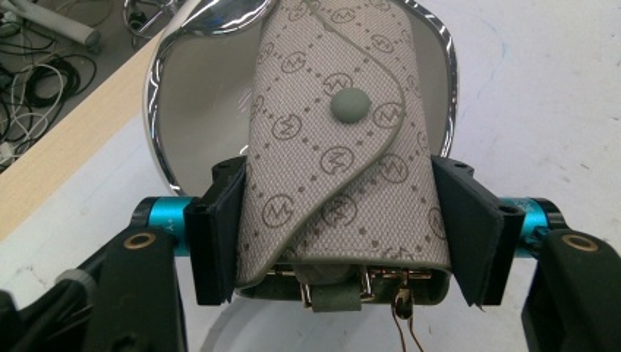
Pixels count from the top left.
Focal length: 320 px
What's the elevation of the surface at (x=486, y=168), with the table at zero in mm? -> 0 millimeters
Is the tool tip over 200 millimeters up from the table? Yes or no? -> no
